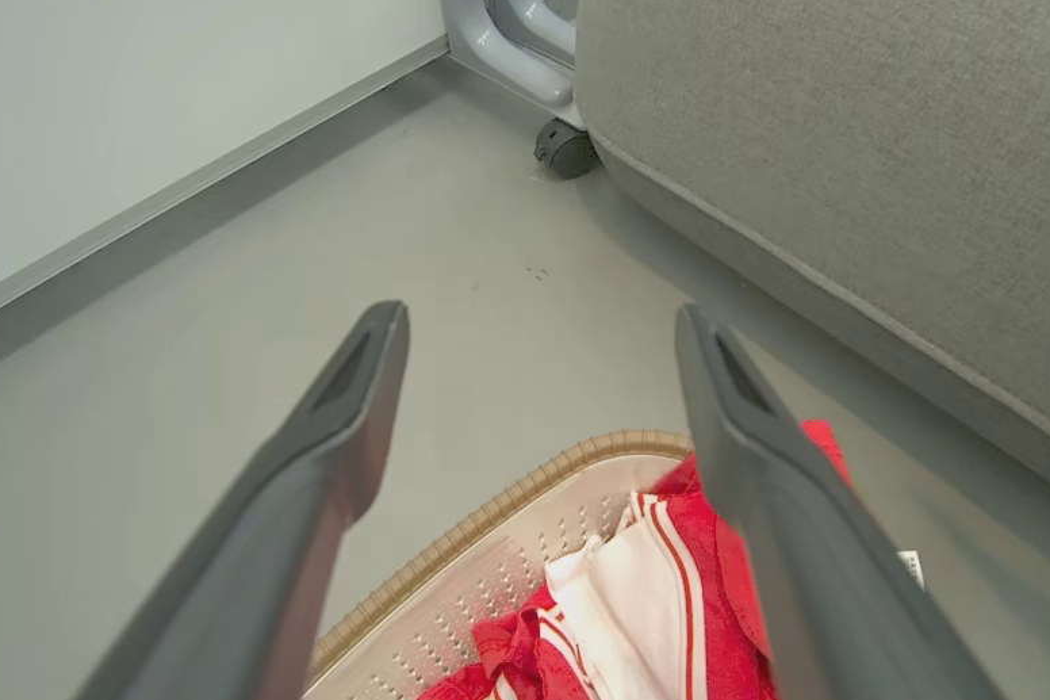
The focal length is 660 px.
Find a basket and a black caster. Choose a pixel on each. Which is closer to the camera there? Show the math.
Basket: pixel (398, 642), depth: about 30.3 cm
Black caster: pixel (567, 157), depth: about 63.3 cm
Comparison: 30.3 < 63.3
Closer: basket
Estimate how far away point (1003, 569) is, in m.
0.415
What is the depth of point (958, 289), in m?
0.344
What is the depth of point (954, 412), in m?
0.413
